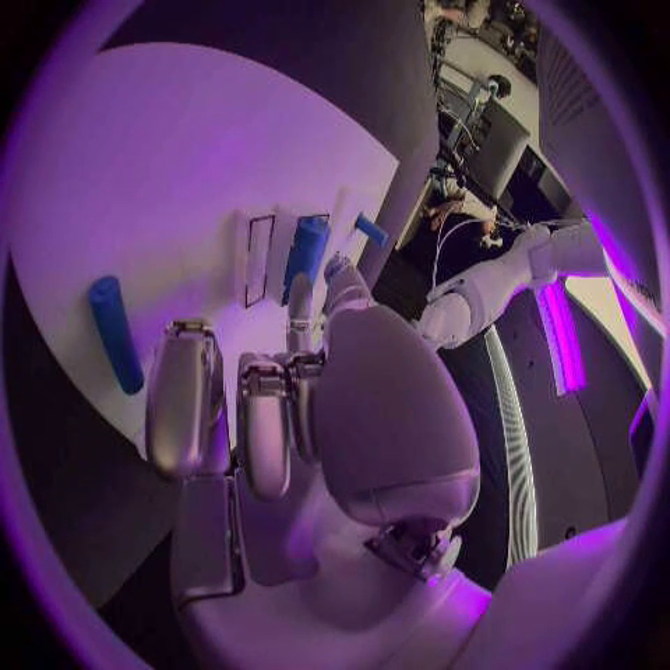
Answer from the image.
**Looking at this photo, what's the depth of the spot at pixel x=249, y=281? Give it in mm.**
Approximately 117mm

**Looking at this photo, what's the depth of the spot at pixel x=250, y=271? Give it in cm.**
Approximately 11.4cm

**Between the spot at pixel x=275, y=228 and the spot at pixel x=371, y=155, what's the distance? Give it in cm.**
Approximately 15.2cm

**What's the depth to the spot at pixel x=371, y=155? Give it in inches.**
Approximately 6.9in

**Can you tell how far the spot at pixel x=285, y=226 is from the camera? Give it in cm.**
Approximately 11.4cm

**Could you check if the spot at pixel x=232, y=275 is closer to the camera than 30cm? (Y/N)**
Y

